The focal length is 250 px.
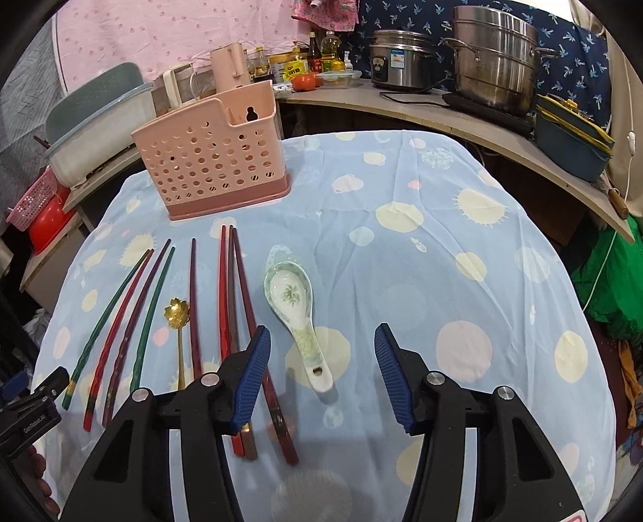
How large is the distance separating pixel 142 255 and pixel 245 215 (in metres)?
0.155

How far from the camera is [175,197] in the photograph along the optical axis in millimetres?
287

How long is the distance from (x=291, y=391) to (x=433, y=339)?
0.346ft

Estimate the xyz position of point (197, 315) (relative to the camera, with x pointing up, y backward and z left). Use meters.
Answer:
(-0.040, -0.200, 0.112)

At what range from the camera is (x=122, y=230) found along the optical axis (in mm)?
315

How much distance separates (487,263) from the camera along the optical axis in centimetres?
19.6

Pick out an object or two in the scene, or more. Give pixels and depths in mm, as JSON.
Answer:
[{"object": "pink perforated plastic utensil holder", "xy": [212, 160], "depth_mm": 254}, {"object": "blue spotted cloth", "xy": [402, 257], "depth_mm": 214}]

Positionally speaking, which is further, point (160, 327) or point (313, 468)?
point (160, 327)

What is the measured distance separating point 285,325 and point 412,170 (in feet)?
0.872

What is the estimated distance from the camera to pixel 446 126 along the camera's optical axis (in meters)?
0.428

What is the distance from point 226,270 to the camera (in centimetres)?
23.1

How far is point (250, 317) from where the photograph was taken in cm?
19.2

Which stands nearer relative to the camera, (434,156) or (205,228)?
(205,228)

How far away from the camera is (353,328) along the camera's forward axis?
179 mm

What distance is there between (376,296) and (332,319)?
39mm

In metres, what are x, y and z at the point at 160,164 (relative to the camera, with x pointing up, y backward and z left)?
(0.135, -0.246, 0.207)

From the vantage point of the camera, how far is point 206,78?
0.737 meters
